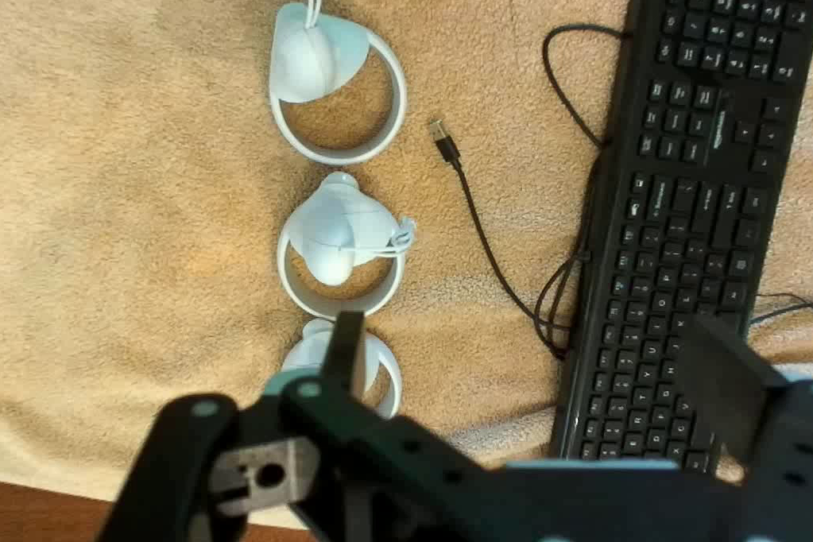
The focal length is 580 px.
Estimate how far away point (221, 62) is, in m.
0.403
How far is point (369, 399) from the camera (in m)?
0.461
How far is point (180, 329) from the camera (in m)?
0.442
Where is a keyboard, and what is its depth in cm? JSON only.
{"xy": [717, 50], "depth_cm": 40.9}
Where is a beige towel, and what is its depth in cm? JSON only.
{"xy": [106, 180], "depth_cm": 41.5}
